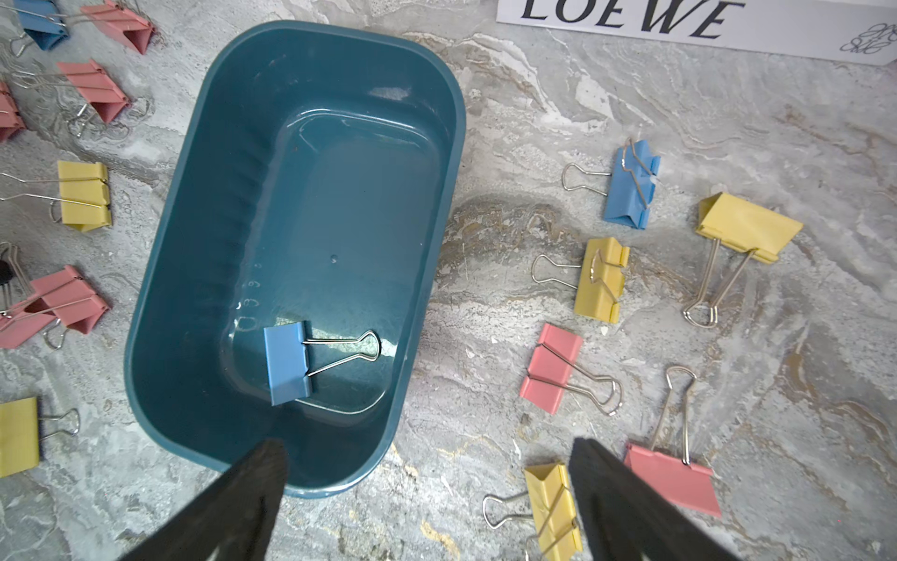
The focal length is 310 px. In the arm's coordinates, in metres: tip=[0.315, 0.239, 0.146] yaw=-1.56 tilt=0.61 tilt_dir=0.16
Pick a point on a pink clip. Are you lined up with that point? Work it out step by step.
Pink clip: pixel (88, 76)
Where the gripper would land if lowered vertically: (451, 378)
Gap right in the image ≈ -0.305 m
Gap up in the image ≈ 0.228 m
Image right, in the arm's axes = (cos(yaw), sin(yaw)) = (cos(-1.56), sin(-1.56)) = (0.011, -1.000)
Image up, in the arm's axes = (-sin(yaw), cos(yaw)) = (1.000, 0.011)
Move = gap right · image right + gap up · image up = -0.305 · (0.011, -1.000) + 0.228 · (1.000, 0.011) = (0.225, 0.308) m
Goal = tip + move = (0.315, 0.239) + (0.225, 0.308) = (0.540, 0.547) m
Length of the move = √(0.225² + 0.308²) = 0.381 m
Lined up (within 0.02 m)? 0.381 ≥ 0.02, so no
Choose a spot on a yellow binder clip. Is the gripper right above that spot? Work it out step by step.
Yellow binder clip: pixel (736, 223)
Where the gripper would land if lowered vertically: (451, 378)
Gap right in the image ≈ 0.190 m
Gap up in the image ≈ 0.099 m
Image right, in the arm's axes = (cos(yaw), sin(yaw)) = (cos(-1.56), sin(-1.56)) = (0.011, -1.000)
Image up, in the arm's axes = (-sin(yaw), cos(yaw)) = (1.000, 0.011)
Move = gap right · image right + gap up · image up = 0.190 · (0.011, -1.000) + 0.099 · (1.000, 0.011) = (0.101, -0.189) m
Goal = tip + move = (0.315, 0.239) + (0.101, -0.189) = (0.416, 0.050) m
Length of the move = √(0.101² + (-0.189)²) = 0.214 m
Lined up (within 0.02 m)? 0.214 ≥ 0.02, so no
